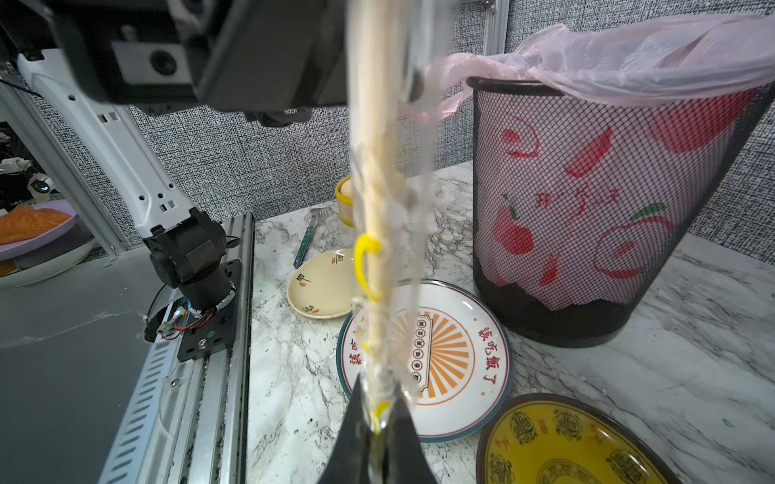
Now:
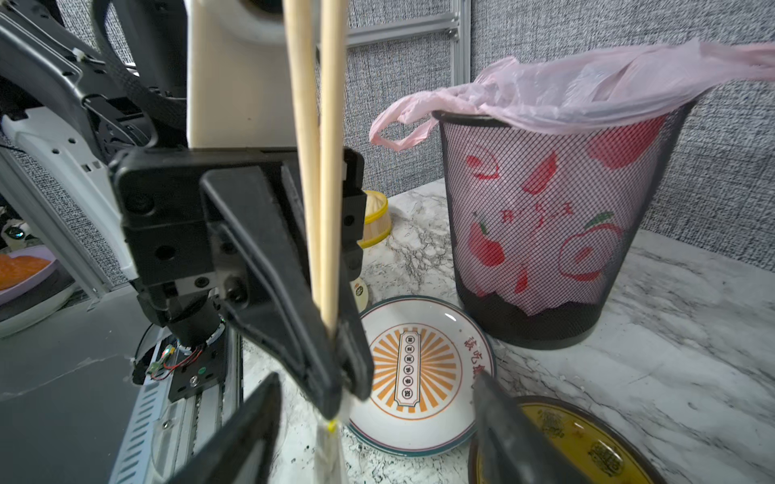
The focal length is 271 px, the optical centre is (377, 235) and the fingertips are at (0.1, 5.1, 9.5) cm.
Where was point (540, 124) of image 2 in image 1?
[599, 92]
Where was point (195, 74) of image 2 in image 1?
out of view
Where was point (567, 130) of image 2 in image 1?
[632, 101]
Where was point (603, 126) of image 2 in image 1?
[677, 97]
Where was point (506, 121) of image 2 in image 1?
[558, 87]
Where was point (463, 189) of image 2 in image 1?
[494, 168]
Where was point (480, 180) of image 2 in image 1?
[516, 158]
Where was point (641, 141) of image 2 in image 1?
[719, 120]
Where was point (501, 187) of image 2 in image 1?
[540, 167]
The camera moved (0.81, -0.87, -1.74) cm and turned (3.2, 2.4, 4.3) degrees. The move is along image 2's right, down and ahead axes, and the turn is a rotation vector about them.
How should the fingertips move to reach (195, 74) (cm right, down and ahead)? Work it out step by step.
Same point in image 1: out of view, so can't triangulate
Estimated depth: about 8.9 cm
Right of the camera: about -6.0 cm
Down from the camera: about -4.9 cm
From the fingertips = (right, down, depth) - fingertips = (-6.0, -4.9, 8.9) - (0.1, 5.1, 9.5) = (-6.1, -10.0, -0.6) cm
Between the fingers? no
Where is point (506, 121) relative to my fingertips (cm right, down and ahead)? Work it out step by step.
Same point in image 1: (558, 87)
Lens distortion: small
Without the rotation = (558, 87) rotated by (-3.2, -2.4, -4.3) degrees = (527, 98)
Shift in y = 98 - 121 = -23 px
Pixels from centre = 98 - 235 = -137 px
Depth = (focal length * move down - pixels from centre * move ahead) / shift = (271 * (-0.87) - (-137) * (-1.74)) / (-23) = (-235.77 - 238.38) / (-23) = -474.15 / (-23) = 20.6 cm
Right of the camera: about 9.8 cm
Down from the camera: about -8.1 cm
From the fingertips = (right, down, depth) - fingertips = (9.8, -8.1, 20.6) - (0.1, 5.1, 9.5) = (9.7, -13.2, 11.1) cm
Between the fingers? no
